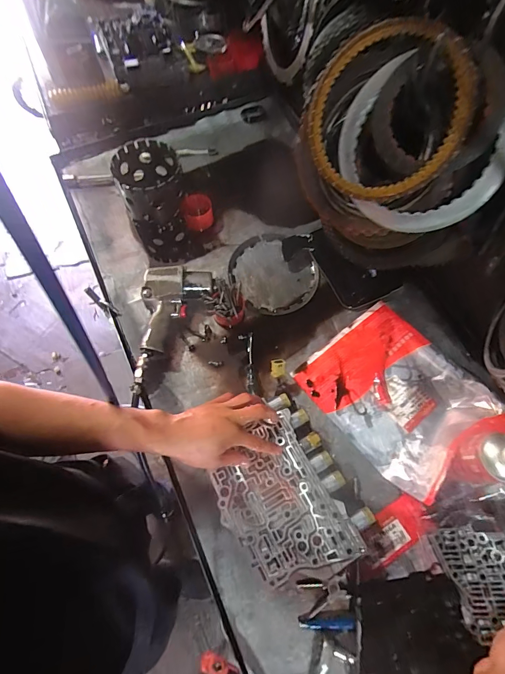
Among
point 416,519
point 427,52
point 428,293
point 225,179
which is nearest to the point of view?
point 427,52

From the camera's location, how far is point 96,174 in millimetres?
904

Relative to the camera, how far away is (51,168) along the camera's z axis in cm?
172.7

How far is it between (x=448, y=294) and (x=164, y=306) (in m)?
0.586

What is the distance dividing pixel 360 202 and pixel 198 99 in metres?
0.845

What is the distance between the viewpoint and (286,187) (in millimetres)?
1212

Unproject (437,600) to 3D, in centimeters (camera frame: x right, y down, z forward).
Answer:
(27.2, 38.7, 52.2)

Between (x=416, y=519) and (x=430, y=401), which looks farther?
(x=430, y=401)

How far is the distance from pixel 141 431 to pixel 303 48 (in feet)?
2.226

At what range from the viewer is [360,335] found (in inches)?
27.73

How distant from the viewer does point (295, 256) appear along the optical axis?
782mm

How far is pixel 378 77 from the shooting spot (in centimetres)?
37.1

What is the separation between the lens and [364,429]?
24.86 inches

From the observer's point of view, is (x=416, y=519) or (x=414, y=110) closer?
(x=414, y=110)

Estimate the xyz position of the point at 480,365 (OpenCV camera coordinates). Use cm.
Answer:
(43.6, 5.3, 66.9)

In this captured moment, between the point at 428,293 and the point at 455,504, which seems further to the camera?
the point at 428,293

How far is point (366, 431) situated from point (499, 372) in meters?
0.245

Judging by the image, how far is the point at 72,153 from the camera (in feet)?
3.122

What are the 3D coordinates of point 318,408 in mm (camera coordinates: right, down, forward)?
(121, 131, 652)

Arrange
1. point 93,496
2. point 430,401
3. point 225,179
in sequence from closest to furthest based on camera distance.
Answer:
point 93,496, point 430,401, point 225,179

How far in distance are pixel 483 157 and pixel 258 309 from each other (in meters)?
0.470

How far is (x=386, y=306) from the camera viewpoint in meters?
0.731

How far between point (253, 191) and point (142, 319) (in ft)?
2.351
